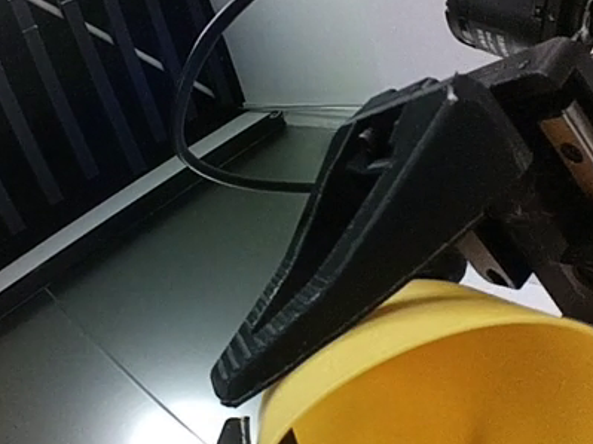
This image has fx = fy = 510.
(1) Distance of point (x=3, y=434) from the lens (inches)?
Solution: 33.4 inches
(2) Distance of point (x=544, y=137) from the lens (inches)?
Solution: 3.7 inches
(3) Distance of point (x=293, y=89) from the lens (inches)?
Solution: 65.5 inches
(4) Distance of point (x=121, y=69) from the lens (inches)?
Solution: 60.9 inches
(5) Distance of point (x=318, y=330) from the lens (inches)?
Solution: 3.6 inches
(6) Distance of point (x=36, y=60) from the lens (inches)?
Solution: 51.8 inches
